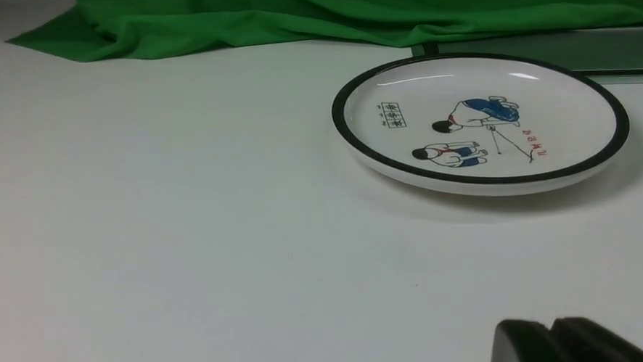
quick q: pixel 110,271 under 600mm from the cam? yes
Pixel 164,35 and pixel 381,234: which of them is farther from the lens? pixel 164,35
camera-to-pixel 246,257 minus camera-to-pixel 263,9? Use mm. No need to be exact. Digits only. -267
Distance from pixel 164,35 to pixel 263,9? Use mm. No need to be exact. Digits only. 96
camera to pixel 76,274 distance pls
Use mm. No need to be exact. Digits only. 351
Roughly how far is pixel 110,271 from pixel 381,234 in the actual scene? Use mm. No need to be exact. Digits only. 151
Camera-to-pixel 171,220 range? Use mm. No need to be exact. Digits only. 391
